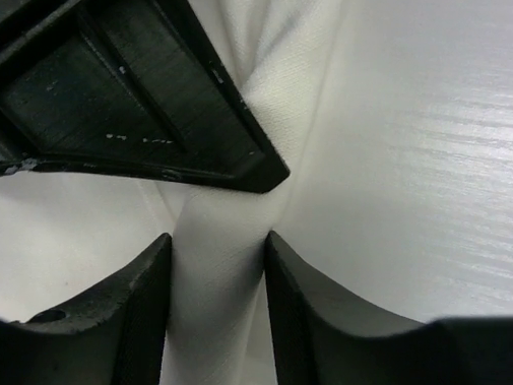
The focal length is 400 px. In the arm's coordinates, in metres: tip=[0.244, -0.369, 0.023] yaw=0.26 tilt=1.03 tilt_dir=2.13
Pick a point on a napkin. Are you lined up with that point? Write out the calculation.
Napkin: at (295, 68)
Spot straight below the gripper: (215, 241)
Offset right in the image: about 0.033 m
Offset up in the image: about 0.059 m
Image right, in the arm's axes = (cos(yaw), sin(yaw)) = (cos(0.26), sin(0.26)) = (0.966, 0.257)
Image up, in the arm's axes = (-sin(yaw), cos(yaw)) = (-0.257, 0.966)
Move = offset right * image right + offset up * image up = 0.033 * (0.966, 0.257) + 0.059 * (-0.257, 0.966) = (0.017, 0.065) m
New position = tip + move = (0.244, -0.369) + (0.017, 0.065) = (0.261, -0.304) m
Distance to move = sqrt(0.017^2 + 0.065^2) = 0.067 m
Lined up (within 0.02 m)? 0.067 >= 0.02, so no
